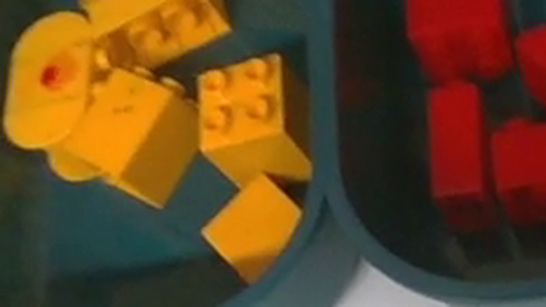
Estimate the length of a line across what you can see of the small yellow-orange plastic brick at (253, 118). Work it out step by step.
Actual size ≈ 4.1 cm
Opposite edges: (251, 60), (256, 175)
Size in the image = √((256 − 251)² + (175 − 60)²) = 115 px
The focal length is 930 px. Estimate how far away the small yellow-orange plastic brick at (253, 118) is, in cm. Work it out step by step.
Distance from the camera = focal length × actual size ÷ size in the image = 930 × 4.1 ÷ 115 = 33.2 cm
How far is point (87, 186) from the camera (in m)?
0.382
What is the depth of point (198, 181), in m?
0.364
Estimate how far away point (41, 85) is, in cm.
36.9
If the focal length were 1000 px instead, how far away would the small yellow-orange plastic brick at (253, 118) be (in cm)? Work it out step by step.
Distance from the camera = focal length × actual size ÷ size in the image = 1000 × 4.1 ÷ 115 = 35.7 cm
